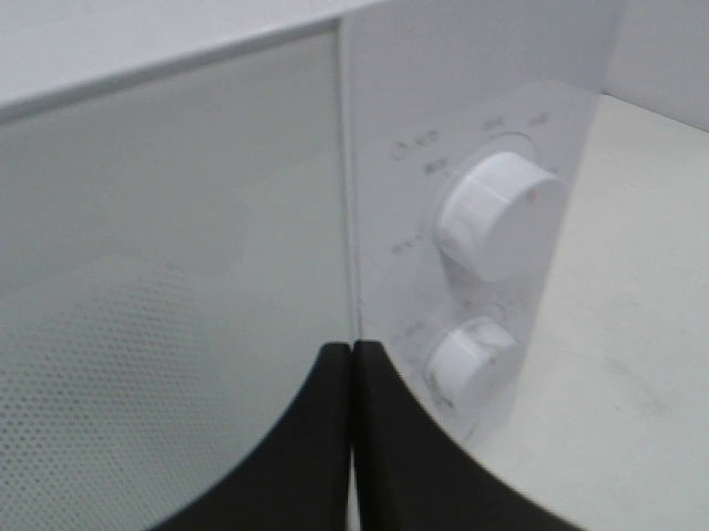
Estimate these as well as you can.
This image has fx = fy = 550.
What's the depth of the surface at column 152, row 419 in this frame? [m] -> 0.142 metres.
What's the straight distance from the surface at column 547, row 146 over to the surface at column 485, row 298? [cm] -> 6.6 centimetres.
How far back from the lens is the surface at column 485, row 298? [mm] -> 226 millimetres.
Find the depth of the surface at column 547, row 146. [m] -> 0.199 metres.
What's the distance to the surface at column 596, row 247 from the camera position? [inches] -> 18.3 inches.
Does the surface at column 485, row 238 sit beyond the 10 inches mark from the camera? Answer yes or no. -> No.
